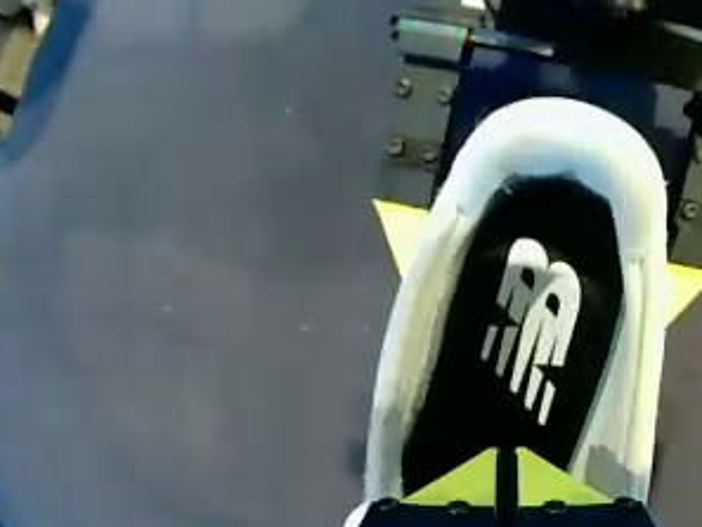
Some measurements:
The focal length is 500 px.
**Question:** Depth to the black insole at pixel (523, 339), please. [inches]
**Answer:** 6.3 in

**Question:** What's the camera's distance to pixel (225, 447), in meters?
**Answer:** 0.238 m

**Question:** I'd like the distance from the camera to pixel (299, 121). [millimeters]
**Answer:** 239 mm

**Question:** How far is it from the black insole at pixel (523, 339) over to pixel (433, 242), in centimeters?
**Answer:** 6.1 cm

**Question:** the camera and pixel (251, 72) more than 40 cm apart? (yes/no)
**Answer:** no

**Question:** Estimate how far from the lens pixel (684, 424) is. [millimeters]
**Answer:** 169 mm

